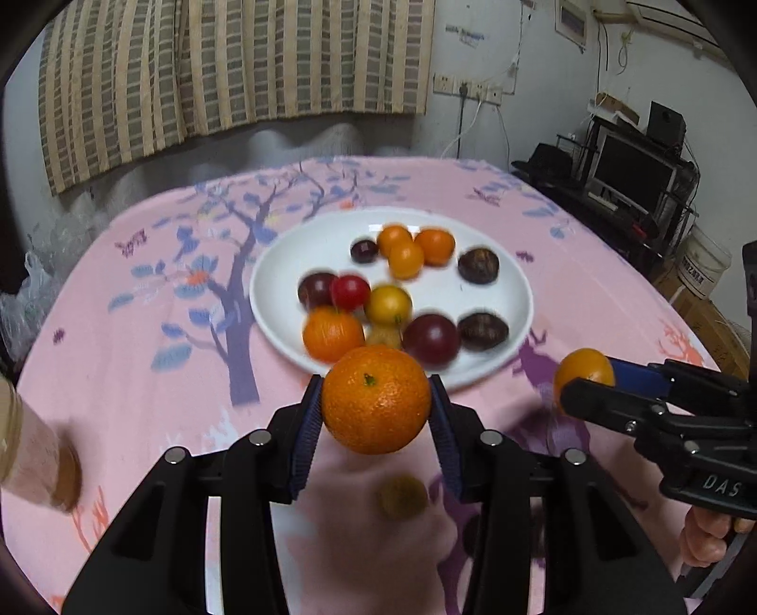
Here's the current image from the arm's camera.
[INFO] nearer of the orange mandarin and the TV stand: the orange mandarin
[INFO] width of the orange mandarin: 1.6 inches
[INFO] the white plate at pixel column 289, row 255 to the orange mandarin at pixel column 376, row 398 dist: 9.0 inches
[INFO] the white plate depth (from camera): 11.4 inches
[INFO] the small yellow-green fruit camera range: 5.3 inches
